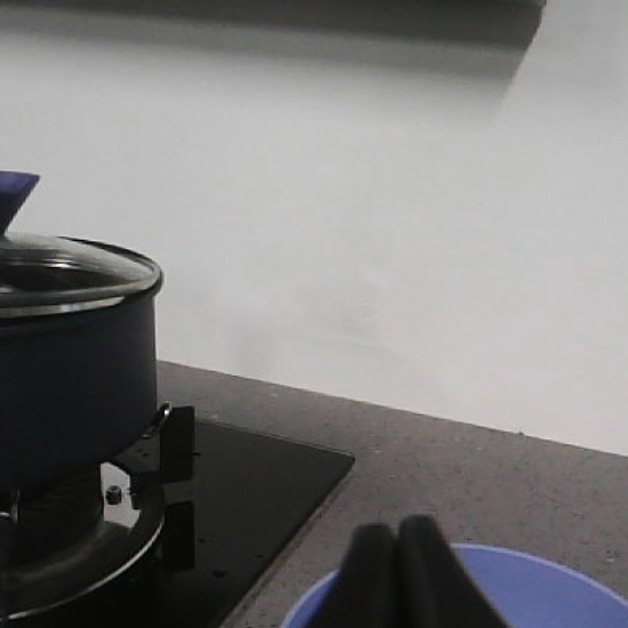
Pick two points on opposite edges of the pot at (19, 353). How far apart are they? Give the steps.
Real size ≈ 15.1 cm
Opposite edges: (23, 173), (23, 488)
Size in pixels = 488 - 173 = 315 px
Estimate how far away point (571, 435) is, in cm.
61.3
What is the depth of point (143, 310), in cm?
39.1
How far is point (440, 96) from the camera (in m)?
0.56
